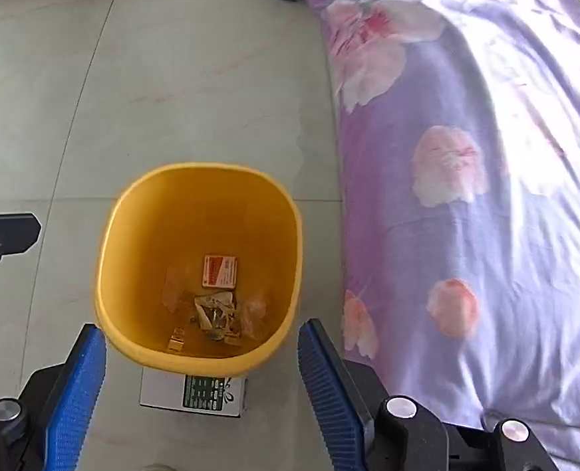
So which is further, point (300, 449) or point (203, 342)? point (300, 449)
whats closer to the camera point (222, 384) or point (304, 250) point (222, 384)
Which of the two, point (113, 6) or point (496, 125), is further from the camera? point (113, 6)
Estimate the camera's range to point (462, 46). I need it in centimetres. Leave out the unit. 36.3
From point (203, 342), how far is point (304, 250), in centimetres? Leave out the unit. 31.3
